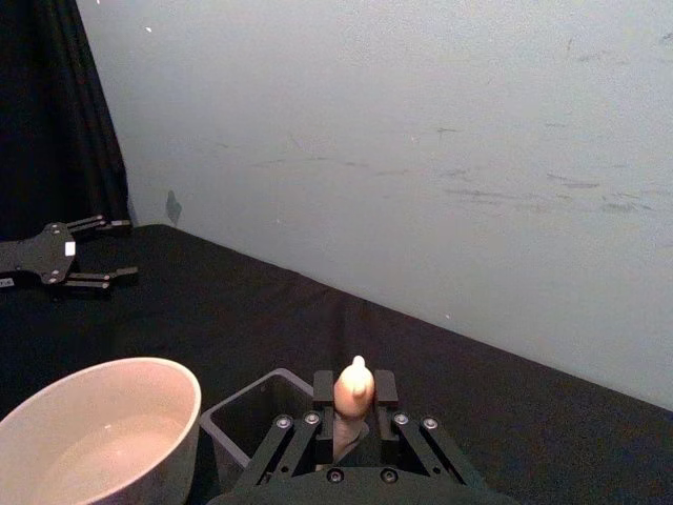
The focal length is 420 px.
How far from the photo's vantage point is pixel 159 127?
77.9cm

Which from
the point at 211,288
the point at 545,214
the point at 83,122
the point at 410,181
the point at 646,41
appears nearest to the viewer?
the point at 646,41

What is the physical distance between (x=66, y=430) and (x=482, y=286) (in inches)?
15.14

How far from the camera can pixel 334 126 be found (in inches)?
19.45

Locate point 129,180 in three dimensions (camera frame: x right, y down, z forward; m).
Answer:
(-0.471, -0.167, 0.949)

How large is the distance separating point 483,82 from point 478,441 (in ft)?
1.003

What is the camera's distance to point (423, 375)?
0.403 metres

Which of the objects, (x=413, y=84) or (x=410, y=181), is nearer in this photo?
(x=413, y=84)

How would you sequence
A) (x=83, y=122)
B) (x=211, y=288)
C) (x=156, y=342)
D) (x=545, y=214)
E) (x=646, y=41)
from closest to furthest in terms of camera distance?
(x=646, y=41) < (x=545, y=214) < (x=156, y=342) < (x=211, y=288) < (x=83, y=122)

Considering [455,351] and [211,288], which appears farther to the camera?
[211,288]

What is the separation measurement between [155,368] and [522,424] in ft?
0.983

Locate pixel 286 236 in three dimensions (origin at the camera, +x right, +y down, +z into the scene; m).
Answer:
(-0.072, -0.025, 0.625)

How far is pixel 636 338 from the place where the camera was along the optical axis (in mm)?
346

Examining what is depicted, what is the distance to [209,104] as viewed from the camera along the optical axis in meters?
0.648

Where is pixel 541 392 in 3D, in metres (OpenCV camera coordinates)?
(0.185, 0.125, 0.367)

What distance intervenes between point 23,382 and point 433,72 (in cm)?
51.7

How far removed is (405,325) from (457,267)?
90 millimetres

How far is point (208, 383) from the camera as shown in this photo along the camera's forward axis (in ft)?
1.373

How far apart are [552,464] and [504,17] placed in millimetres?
355

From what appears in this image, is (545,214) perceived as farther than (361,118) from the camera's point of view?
No

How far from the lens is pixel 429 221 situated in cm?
44.8

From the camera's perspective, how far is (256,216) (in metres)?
0.661

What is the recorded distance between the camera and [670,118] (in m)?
0.288
